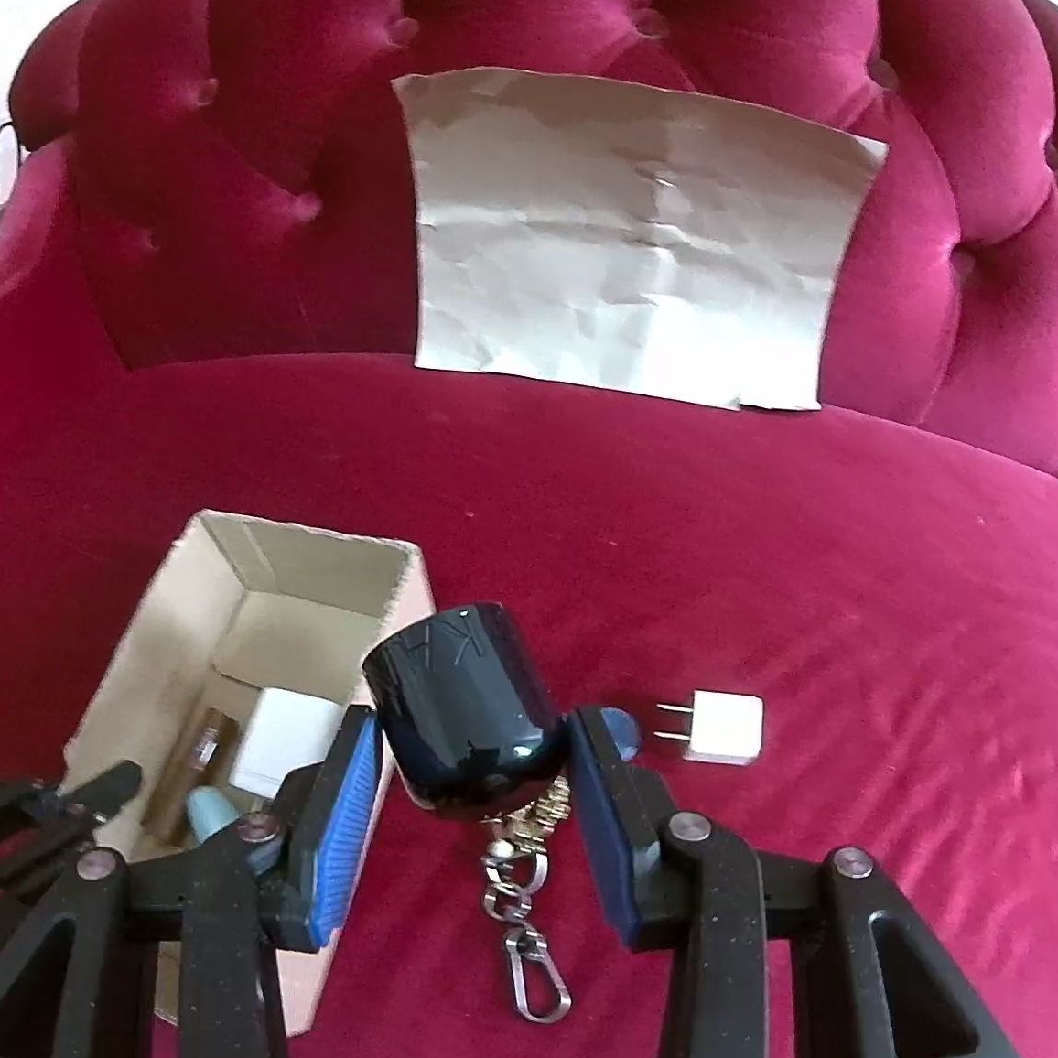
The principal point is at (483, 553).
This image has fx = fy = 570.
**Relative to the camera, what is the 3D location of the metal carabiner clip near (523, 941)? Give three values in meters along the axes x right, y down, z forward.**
(0.020, 0.152, 0.199)

